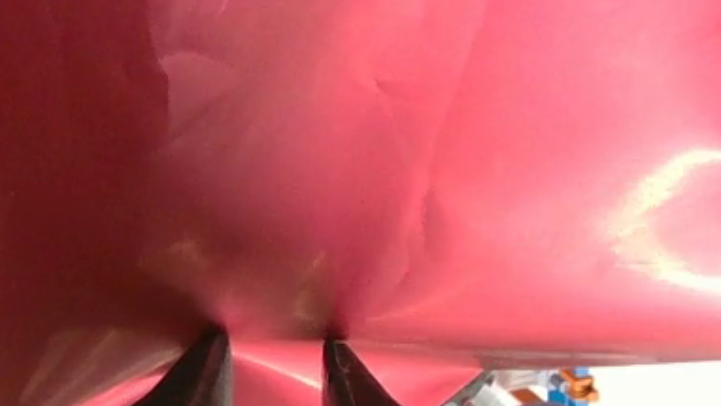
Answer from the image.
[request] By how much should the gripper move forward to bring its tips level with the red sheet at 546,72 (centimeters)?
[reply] 5
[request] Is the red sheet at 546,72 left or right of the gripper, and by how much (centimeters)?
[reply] right 6
